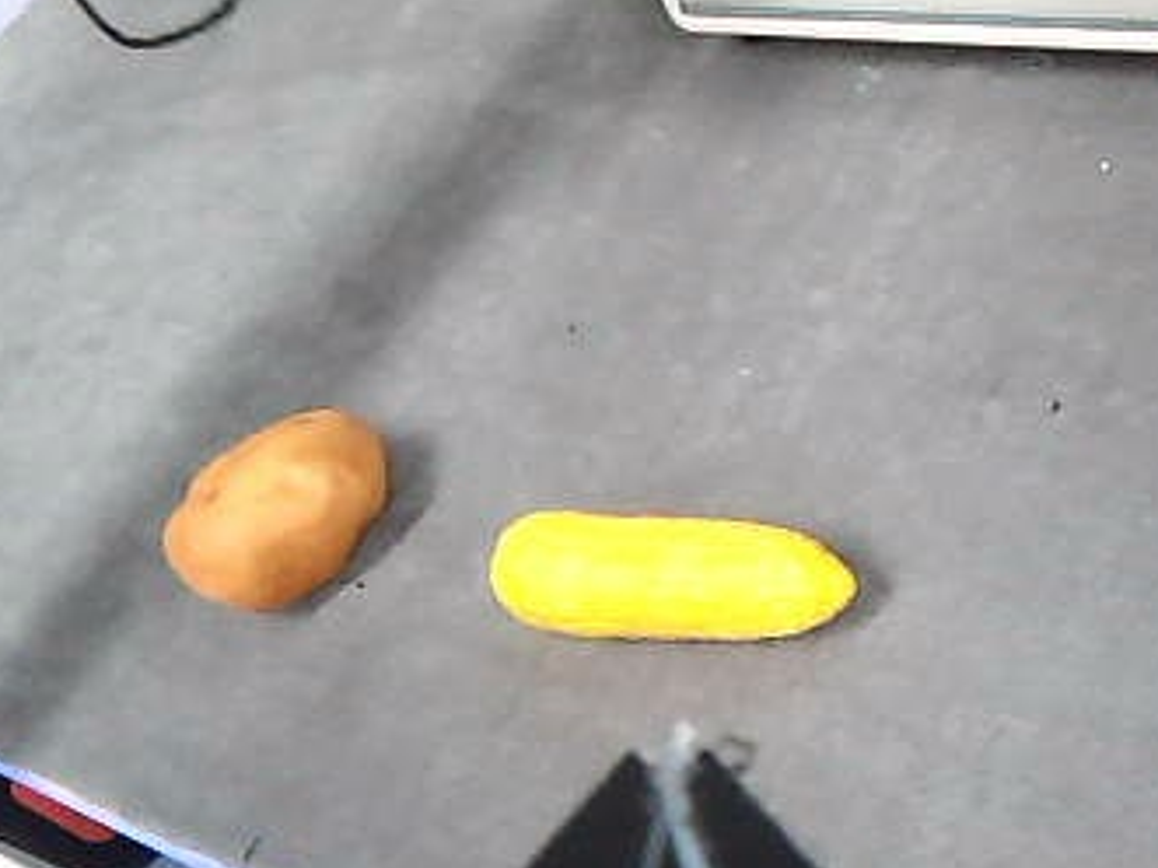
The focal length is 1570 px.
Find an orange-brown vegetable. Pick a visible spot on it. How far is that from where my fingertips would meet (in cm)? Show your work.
Where the fingertips would meet: pixel (674, 790), depth ≈ 13.4 cm
Orange-brown vegetable: pixel (278, 509), depth ≈ 59.9 cm
Ahead = object depth - fingertip depth = 59.9 - 13.4 = 46.5 cm
Right of the fingertips ≈ -15.1 cm
Down from the fingertips ≈ -1.7 cm
Distance = √(ahead² + right² + down²) = √(46.5² + (-15.1)² + (-1.7)²) = 48.9 cm
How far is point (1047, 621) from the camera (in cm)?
50.8
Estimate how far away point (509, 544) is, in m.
0.56
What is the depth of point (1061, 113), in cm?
63.4
